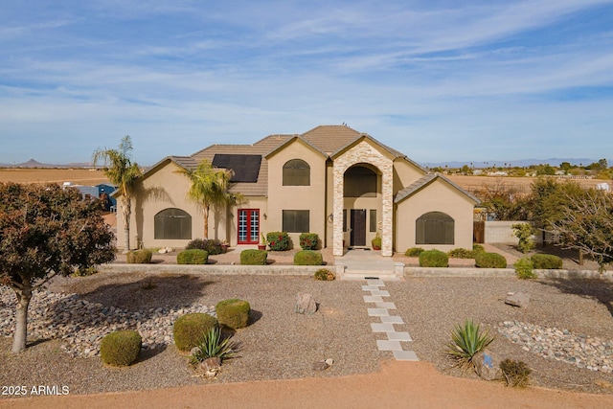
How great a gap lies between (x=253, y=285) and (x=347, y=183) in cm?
1045

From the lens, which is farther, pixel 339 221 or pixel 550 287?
pixel 339 221

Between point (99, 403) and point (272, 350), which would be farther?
point (272, 350)

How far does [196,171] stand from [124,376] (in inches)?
628

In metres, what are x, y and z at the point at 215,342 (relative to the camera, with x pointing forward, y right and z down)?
(11.75, -2.46, 3.75)

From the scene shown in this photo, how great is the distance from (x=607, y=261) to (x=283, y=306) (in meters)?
11.2

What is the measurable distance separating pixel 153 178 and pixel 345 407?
20100mm

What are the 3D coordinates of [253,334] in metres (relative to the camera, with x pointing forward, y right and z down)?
(13.46, -1.65, 4.05)

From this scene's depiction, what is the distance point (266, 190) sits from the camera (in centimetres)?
2681

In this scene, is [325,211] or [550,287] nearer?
[550,287]

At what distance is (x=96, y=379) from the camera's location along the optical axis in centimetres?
1070

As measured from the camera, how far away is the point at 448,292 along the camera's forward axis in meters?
17.9

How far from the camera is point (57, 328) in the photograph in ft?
45.5

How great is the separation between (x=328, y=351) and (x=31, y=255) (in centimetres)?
824

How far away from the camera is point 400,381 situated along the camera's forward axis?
10.7 m

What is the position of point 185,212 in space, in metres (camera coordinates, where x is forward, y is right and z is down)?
(26.08, -7.31, 0.46)

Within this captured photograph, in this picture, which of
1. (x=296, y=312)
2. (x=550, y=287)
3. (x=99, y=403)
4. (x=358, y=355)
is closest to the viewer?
(x=99, y=403)

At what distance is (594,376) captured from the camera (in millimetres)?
10969

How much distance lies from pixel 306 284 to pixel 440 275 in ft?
21.1

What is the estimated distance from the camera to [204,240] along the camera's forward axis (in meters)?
24.7

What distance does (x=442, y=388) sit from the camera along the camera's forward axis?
10367 mm

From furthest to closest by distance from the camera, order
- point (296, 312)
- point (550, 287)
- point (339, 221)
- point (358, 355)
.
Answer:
point (339, 221), point (550, 287), point (296, 312), point (358, 355)

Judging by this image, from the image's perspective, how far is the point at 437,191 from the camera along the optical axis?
2494 centimetres
